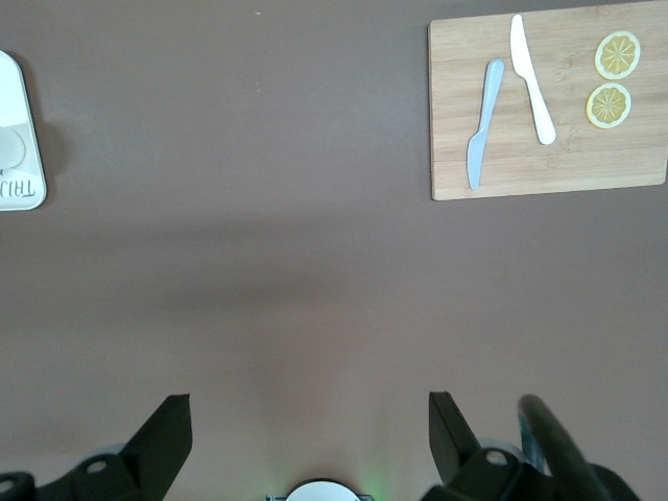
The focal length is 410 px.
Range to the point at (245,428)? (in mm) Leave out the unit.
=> 680
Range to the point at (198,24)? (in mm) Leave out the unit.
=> 544
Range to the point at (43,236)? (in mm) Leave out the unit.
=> 614
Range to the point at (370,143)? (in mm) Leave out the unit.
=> 575
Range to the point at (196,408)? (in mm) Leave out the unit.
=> 673
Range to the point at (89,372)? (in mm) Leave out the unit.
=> 663
